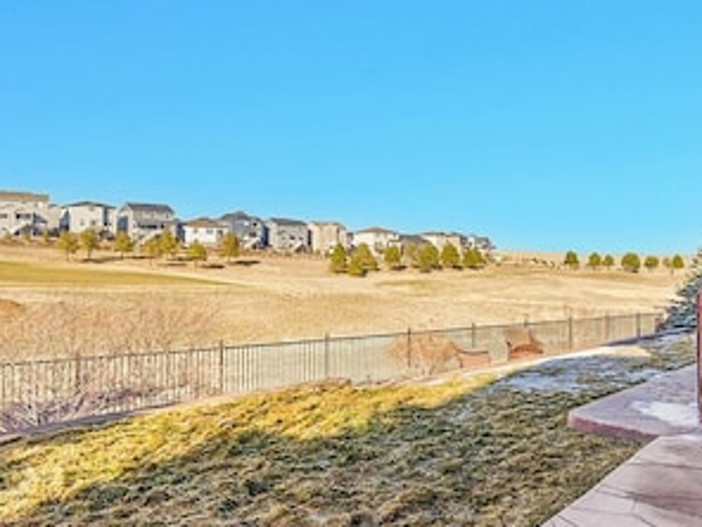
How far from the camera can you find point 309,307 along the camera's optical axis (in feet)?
78.2

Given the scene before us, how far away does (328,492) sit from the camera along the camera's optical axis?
12.9ft

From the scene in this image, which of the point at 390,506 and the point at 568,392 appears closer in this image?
the point at 390,506

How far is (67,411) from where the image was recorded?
846 centimetres

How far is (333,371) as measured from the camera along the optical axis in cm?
1425

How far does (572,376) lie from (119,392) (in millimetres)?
6381

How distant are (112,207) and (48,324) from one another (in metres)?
72.8

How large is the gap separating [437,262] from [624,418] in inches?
1714

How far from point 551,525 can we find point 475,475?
0.96 m

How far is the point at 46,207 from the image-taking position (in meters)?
77.6

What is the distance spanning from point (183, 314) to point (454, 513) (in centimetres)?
1206

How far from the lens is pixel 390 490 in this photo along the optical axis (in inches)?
153

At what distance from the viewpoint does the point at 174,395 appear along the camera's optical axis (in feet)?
33.4

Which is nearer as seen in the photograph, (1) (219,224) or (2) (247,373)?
(2) (247,373)

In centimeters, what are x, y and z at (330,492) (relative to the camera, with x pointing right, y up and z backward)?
(-13, -145, -393)

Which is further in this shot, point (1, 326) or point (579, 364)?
point (1, 326)

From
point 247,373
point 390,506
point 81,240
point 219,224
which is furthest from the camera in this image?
point 219,224

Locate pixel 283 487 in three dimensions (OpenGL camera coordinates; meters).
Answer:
(-0.44, -1.46, -4.06)

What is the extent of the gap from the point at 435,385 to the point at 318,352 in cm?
911

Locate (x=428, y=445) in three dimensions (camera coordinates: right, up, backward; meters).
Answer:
(0.59, -1.40, -4.77)

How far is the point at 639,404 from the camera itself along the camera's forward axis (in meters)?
5.21

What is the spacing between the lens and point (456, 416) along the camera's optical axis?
5.54m

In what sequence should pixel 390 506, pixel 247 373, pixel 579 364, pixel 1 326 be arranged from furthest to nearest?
1. pixel 247 373
2. pixel 1 326
3. pixel 579 364
4. pixel 390 506
